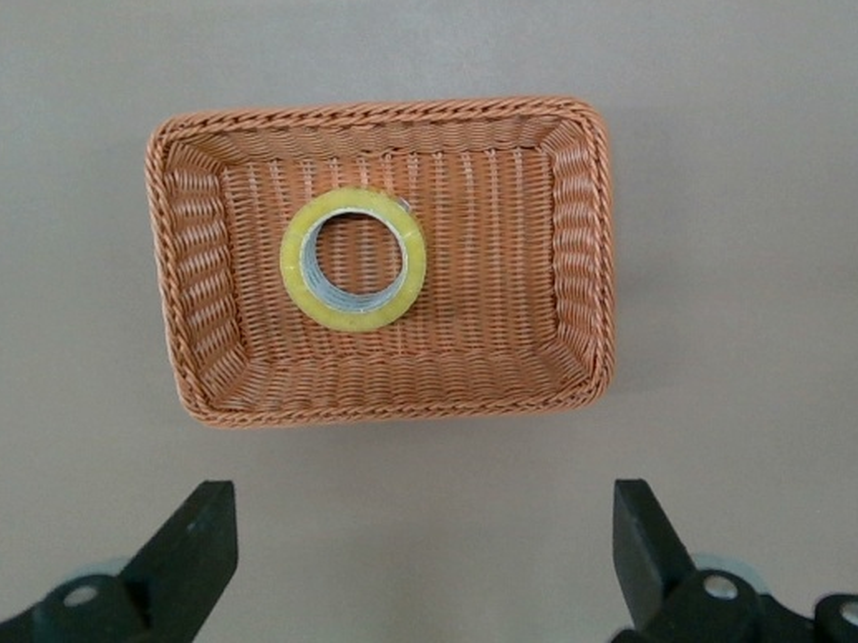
Operator: I'd like the real length of the brown basket, please.
Robot: 13.3 inches
Operator: the depth at the tape?
Robot: 19.6 inches
Operator: Give me the direct distance from the tape at column 342, row 310 to the brown basket at column 504, row 332.
Robot: 5.5 inches
Operator: How wide is the tape, so I know how far to open the claw?
Robot: 4.4 inches
Operator: Looking at the picture, what's the actual width of the brown basket?
Robot: 9.4 inches
